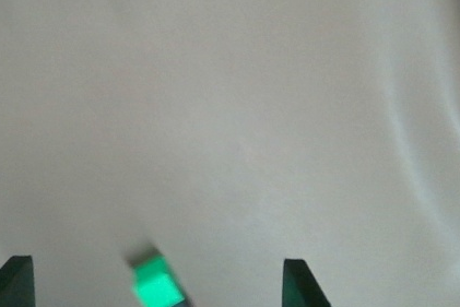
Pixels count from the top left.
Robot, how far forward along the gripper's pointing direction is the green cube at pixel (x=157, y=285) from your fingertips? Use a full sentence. Depth-wise, along the approach, the green cube at pixel (x=157, y=285) lies in front of the fingers by 25 cm.
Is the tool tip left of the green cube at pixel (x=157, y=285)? No.
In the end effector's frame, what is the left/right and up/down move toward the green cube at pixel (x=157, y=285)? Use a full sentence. In the gripper frame, pointing the fingers straight at the green cube at pixel (x=157, y=285) calls for a shift of 2 cm left and 12 cm down.
